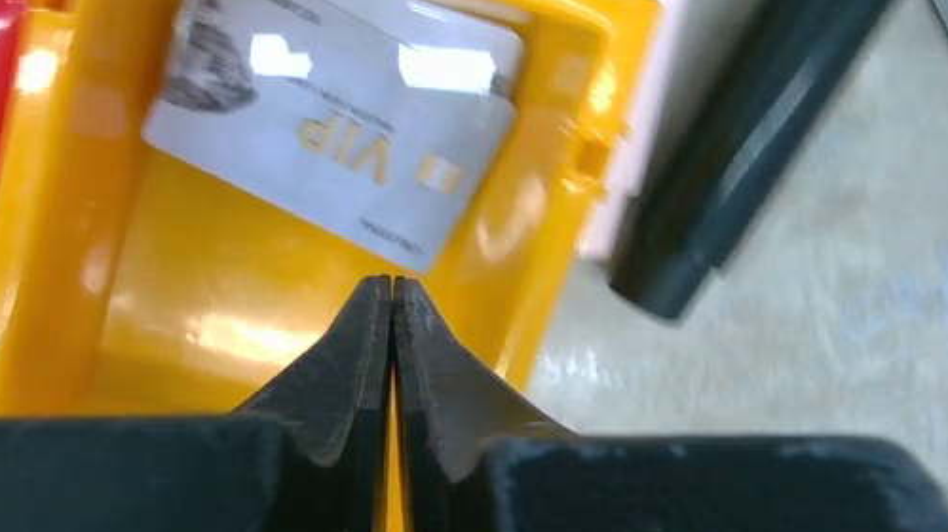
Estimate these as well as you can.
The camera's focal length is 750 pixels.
[request] Exercise: find the lateral displacement from the fingertips to the yellow bin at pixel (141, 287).
a. left by 0.079 m
b. right by 0.079 m
[reply] a
[request] If the end effector travels 0.09 m straight along where it's pointed, does it stop short of the yellow bin?
a. No
b. Yes
[reply] a
